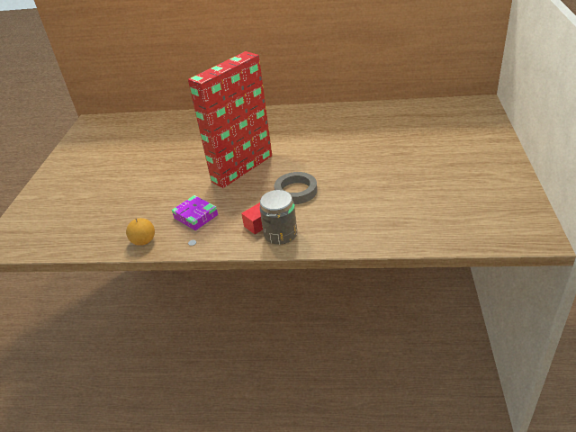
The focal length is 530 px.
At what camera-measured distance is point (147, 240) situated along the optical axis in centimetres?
124.8

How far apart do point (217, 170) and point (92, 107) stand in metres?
0.703

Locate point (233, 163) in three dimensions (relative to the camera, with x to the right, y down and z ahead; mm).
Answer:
(-145, -140, 1417)

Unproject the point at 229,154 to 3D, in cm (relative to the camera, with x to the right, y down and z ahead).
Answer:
(-15.4, -16.1, 139.2)

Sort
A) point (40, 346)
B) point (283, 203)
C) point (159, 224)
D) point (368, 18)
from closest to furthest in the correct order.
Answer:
point (283, 203) → point (159, 224) → point (368, 18) → point (40, 346)

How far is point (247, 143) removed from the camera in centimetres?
143.0

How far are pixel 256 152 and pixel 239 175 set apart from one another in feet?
0.257

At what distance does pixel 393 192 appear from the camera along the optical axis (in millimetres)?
1341

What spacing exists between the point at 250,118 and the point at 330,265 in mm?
468

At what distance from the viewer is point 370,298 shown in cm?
205.1

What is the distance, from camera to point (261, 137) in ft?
4.795

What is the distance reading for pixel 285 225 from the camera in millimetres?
1189

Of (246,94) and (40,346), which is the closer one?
(246,94)

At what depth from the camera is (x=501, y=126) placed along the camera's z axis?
153.4cm

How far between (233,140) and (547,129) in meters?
0.766

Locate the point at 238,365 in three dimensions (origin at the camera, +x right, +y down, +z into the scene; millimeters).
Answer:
(-172, 526, 1866)

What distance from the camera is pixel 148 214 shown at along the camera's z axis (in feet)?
4.479

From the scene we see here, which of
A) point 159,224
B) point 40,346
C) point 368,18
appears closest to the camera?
point 159,224

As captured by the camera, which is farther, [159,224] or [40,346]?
[40,346]

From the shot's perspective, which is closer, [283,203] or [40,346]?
[283,203]

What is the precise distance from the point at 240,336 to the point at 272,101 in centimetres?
85.8

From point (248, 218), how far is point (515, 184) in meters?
0.663

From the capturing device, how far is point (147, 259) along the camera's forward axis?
1.231 metres
